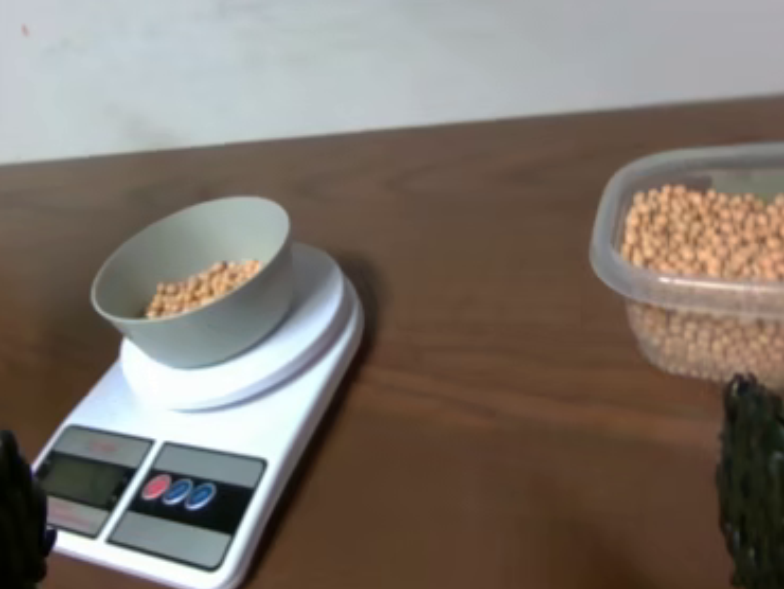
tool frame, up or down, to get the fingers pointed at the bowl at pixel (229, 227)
You'd move down.
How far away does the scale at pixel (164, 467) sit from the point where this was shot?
It's roughly 35.2 centimetres from the lens.
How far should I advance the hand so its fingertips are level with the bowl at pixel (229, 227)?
I'd say 33.5 centimetres.
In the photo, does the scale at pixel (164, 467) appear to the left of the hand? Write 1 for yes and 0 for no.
1
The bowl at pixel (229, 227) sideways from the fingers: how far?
From here, 8.3 centimetres to the left.
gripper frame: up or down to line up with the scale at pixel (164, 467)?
Shift down.
